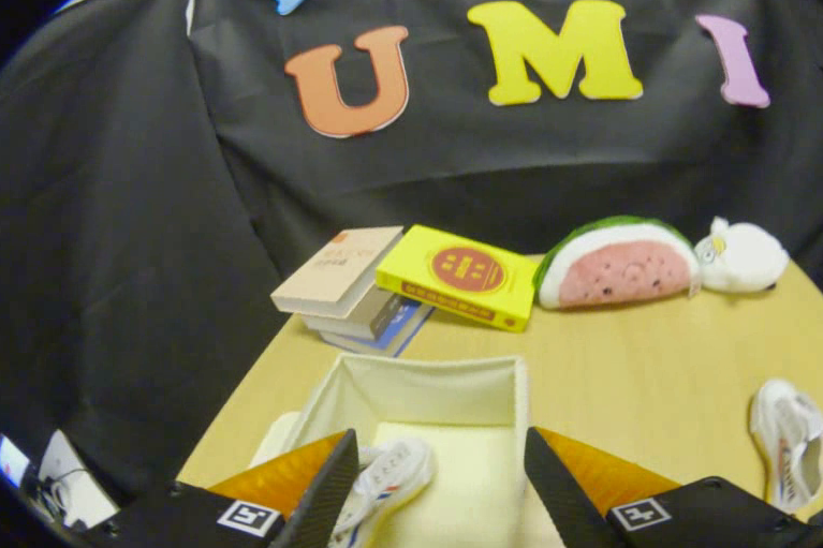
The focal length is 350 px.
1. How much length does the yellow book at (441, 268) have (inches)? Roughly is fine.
~10 inches
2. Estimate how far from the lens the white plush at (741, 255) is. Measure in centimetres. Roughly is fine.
~45 centimetres
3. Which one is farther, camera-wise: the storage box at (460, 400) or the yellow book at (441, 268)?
the yellow book
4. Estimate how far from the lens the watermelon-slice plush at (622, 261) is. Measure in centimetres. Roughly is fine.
~51 centimetres
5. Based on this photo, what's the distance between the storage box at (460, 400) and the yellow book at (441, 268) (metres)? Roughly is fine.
~0.30 metres
